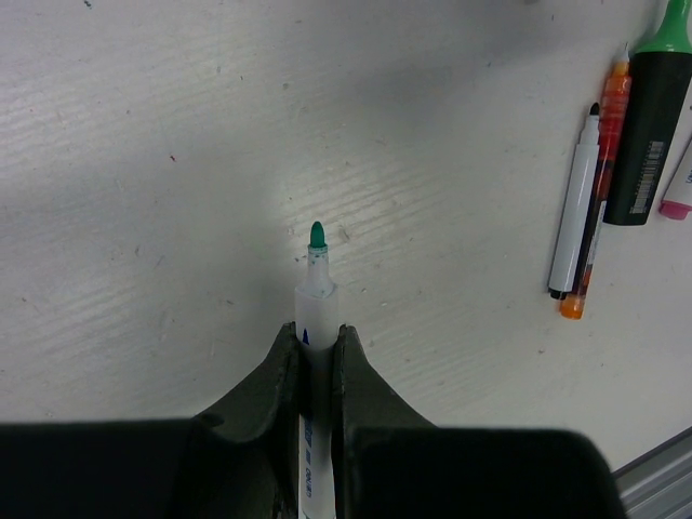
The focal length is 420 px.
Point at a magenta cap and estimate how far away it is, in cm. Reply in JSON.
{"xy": [671, 210], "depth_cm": 20.8}
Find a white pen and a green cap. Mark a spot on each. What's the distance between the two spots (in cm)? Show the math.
White pen: at (575, 211), depth: about 18.9 cm
Green cap: at (671, 38), depth: about 17.2 cm
Difference in the image plane: about 7.6 cm
Depth difference = 18.9 - 17.2 = 1.7 cm
Total distance = sqrt(difference in the image plane^2 + depth difference^2) = sqrt(7.6^2 + 1.7^2) = 7.8 cm
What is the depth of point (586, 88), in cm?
17.9
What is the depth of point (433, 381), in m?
0.20
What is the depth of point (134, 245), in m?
0.14
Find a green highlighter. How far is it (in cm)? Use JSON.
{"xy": [662, 64], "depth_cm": 17.2}
